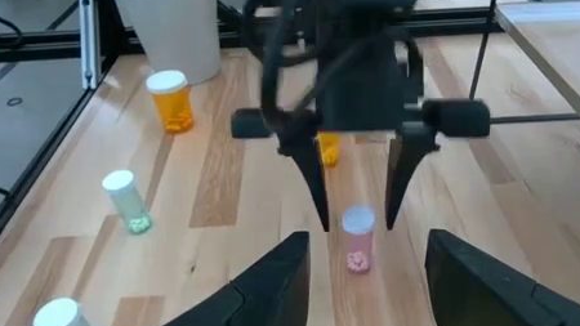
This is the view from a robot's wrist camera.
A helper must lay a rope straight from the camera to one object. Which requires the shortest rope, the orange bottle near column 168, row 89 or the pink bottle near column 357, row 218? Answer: the pink bottle
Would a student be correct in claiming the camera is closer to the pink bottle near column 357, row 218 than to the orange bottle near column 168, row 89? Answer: yes
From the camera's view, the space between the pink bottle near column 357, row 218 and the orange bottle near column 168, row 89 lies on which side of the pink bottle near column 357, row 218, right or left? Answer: left
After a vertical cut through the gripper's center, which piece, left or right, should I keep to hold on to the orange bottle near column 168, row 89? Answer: left
